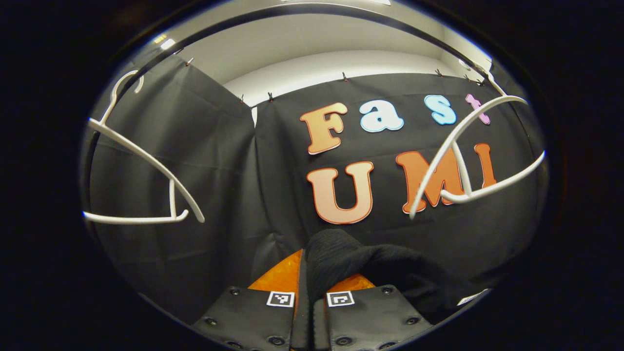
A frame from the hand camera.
### Work out how far point <321, 162> is from the camera's viewpoint.
a. 1472 millimeters
b. 748 millimeters
c. 380 millimeters
d. 2897 millimeters
b.

### Is it the case that point <346, 289> lies farther from the camera than point <276, 240>?
a. Yes
b. No
b.

### Which is nearest the camera out of point <249, 112> and point <269, 210>?
a. point <249, 112>
b. point <269, 210>
b.

### From the camera, how far is point <401, 75>?
a. 707 millimeters
b. 448 millimeters
a.

### Let me know the depth of point <430, 195>.
a. 501 millimeters
b. 234 millimeters
c. 342 millimeters
d. 734 millimeters
a.

